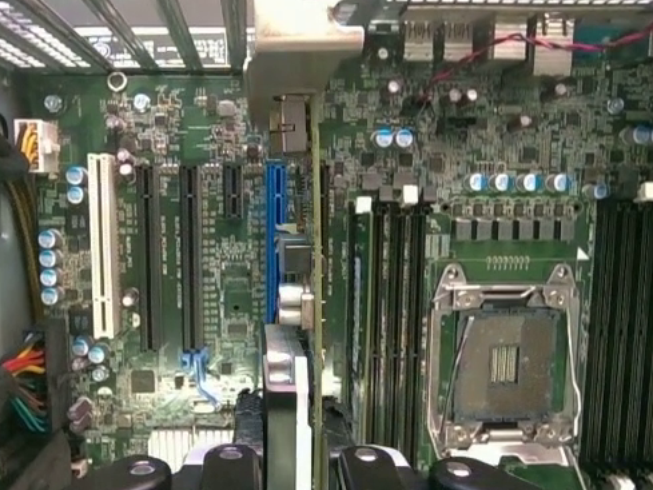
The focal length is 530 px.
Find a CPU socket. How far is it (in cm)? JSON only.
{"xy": [501, 377], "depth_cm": 26.6}
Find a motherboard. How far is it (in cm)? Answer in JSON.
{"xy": [501, 214], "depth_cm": 25.8}
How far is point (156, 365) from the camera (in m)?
0.262
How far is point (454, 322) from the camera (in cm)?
26.2
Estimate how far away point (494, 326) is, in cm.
26.3
